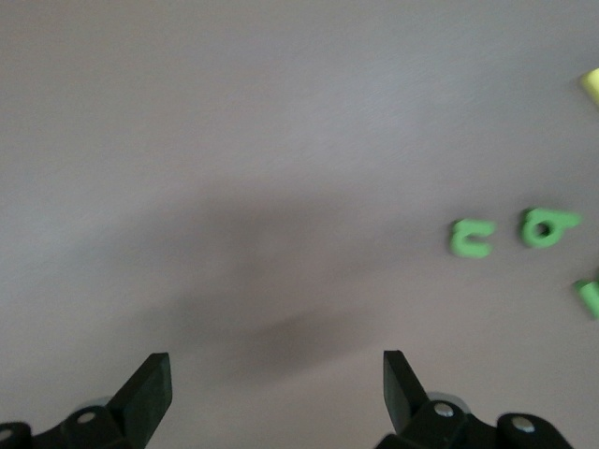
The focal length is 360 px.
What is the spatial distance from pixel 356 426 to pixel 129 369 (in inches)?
6.75

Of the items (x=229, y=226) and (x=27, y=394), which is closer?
(x=229, y=226)

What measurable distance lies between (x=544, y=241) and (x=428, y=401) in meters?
0.18

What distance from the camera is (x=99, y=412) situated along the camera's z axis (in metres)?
0.11

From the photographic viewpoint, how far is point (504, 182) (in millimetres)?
235

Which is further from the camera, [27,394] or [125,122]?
[27,394]

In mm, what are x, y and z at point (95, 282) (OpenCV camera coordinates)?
(-144, 40, 252)

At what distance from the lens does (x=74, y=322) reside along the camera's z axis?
0.26 metres

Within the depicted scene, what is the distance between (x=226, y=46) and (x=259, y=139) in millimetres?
61

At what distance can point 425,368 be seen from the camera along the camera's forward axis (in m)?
0.26

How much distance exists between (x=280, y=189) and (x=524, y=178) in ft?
0.53

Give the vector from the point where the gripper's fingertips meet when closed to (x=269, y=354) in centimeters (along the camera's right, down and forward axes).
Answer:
(-1.2, 3.2, 9.4)

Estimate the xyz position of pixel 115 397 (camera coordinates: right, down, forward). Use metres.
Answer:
(-0.060, 0.055, 0.115)

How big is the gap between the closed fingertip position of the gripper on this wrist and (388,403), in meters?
0.05

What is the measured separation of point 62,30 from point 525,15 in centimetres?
28.7

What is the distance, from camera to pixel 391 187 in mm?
237

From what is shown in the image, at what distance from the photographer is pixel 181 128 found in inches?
9.23

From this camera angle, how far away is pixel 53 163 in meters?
0.24

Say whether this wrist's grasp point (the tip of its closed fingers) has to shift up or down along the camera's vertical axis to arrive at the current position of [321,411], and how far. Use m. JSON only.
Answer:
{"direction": "down", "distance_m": 0.076}

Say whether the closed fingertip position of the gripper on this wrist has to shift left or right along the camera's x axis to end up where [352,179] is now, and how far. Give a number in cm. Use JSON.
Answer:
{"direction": "right", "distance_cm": 4.4}

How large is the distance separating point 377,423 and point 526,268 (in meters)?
0.15

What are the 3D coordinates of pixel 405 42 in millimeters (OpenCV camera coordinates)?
(65, -114, 223)

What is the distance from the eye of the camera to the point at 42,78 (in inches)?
9.08

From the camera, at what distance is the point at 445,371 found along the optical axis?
25.8 cm
